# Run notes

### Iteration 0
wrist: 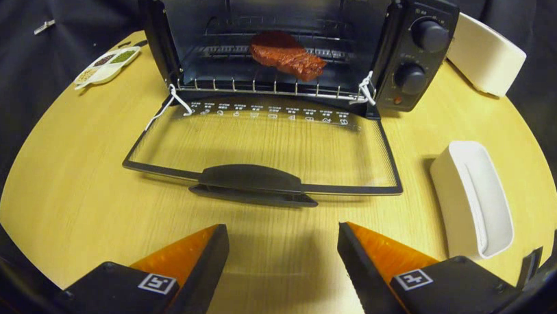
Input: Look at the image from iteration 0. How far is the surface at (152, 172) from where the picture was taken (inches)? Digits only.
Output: 7.3
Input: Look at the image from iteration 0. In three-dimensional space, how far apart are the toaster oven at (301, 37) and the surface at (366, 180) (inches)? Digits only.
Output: 10.1

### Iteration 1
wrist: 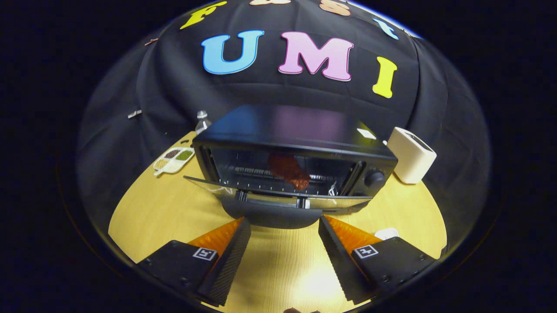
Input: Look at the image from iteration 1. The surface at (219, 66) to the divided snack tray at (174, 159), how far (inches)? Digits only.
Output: 21.0
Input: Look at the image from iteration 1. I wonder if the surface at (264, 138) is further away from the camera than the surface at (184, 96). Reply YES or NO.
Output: NO
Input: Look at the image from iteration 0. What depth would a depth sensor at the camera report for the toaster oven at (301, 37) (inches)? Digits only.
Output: 11.7
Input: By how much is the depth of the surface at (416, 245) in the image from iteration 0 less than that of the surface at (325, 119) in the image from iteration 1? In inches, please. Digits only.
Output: 4.4
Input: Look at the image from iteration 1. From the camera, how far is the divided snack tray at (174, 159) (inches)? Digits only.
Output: 16.3
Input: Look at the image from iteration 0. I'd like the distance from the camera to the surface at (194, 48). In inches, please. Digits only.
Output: 10.4
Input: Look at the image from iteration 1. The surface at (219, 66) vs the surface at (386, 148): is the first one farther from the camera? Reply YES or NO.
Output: YES
